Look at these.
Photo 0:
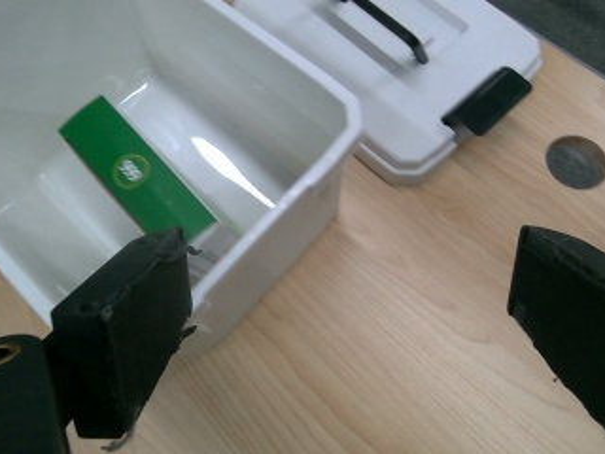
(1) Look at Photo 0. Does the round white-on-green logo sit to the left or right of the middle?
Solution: left
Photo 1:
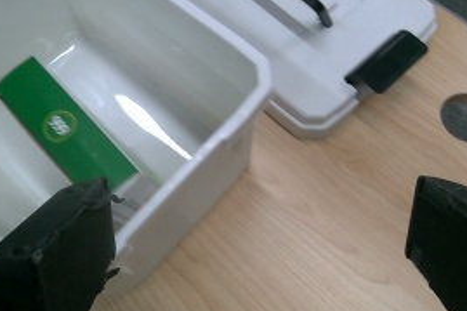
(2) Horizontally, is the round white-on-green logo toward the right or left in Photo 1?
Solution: left
